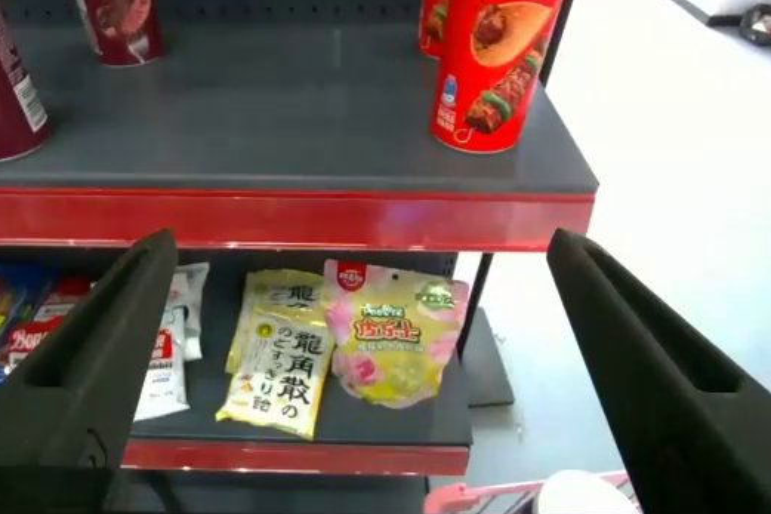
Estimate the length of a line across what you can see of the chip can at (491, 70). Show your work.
Real size ≈ 6.0 cm
Edge pixels: (440, 63), (537, 77)
Size in pixels = sqrt((537 - 440)^2 + (77 - 63)^2) = 98 px
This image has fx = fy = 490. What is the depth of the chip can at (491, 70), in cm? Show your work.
Distance = focal length * real size / size in pixels = 490 * 6.0 / 98 = 30.0 cm
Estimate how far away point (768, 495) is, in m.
0.066
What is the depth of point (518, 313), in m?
1.435
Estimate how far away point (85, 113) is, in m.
0.391
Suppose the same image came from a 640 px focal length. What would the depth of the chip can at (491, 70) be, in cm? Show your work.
Distance = focal length * real size / size in pixels = 640 * 6.0 / 98 = 39.2 cm
